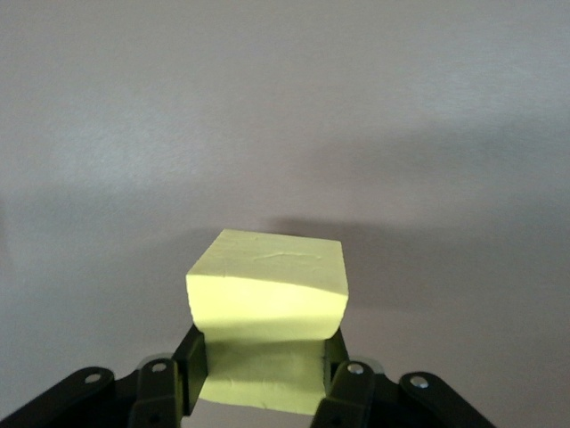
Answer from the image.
Along the camera's viewing axis, the spot at pixel <240, 118> is 22.6 centimetres out.
In this photo, of the spot at pixel <12, 305> and the spot at pixel <425, 405>, the one closer to the camera is the spot at pixel <425, 405>.
In camera coordinates, the spot at pixel <249, 23> has a depth of 21.5 centimetres.
The distance separating the spot at pixel <365, 23> and the spot at pixel <240, 118> is roughly 9.7 centimetres.
The range from the camera to the spot at pixel <187, 162> is 23.3 centimetres.
